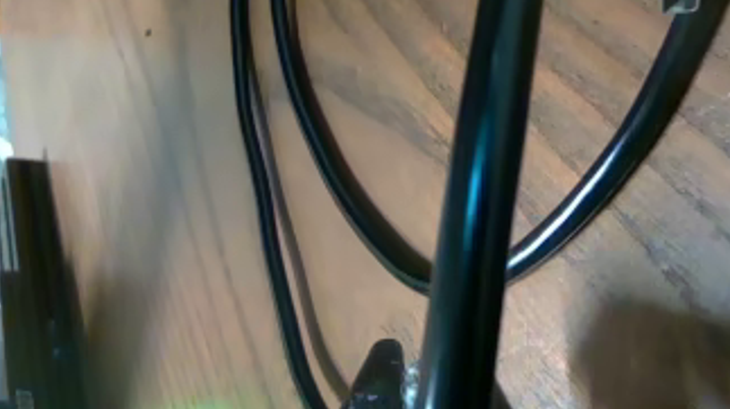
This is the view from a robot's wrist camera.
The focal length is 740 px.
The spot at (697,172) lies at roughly 9.2 centimeters from the camera.
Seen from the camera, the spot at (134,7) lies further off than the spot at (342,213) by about 16.0 centimeters.
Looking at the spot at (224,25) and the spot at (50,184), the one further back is the spot at (50,184).
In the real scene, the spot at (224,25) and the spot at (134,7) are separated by 11.0 centimeters, point to point.
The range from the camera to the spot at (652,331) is 9.6 centimeters.
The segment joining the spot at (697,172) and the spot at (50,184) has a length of 39.9 centimeters.
